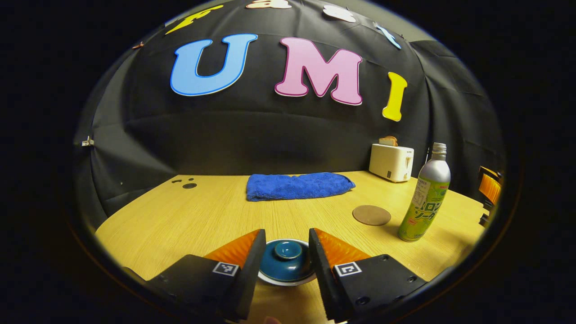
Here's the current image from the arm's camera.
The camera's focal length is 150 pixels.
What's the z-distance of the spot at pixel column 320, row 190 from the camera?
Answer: 0.391 meters.
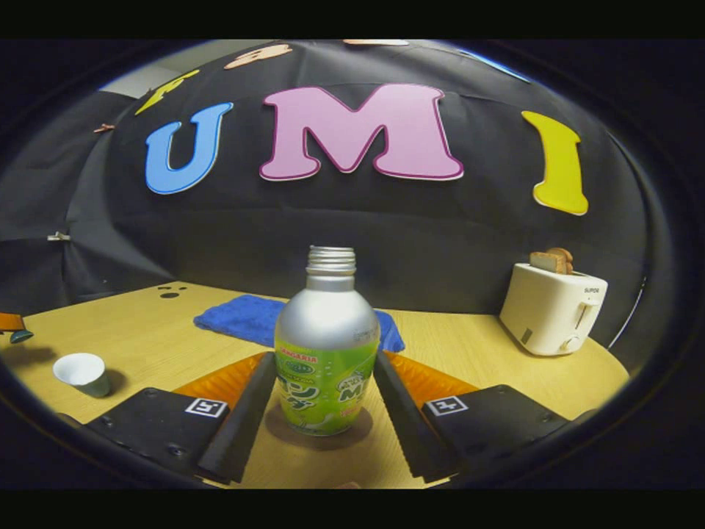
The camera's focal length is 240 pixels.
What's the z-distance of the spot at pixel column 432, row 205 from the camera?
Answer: 0.383 meters.
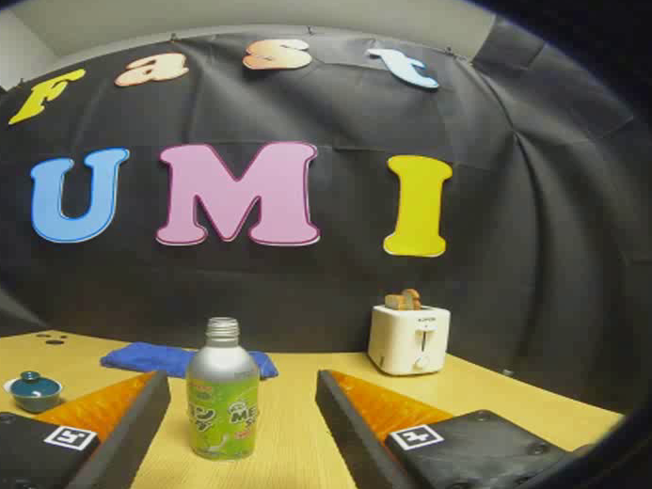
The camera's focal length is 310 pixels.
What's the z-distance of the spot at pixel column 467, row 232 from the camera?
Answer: 0.731 meters.
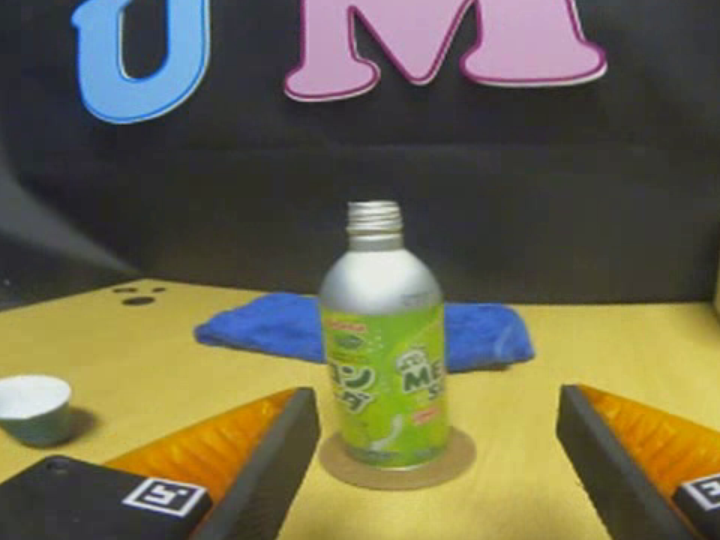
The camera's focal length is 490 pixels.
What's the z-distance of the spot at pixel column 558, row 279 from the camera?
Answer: 0.534 meters.
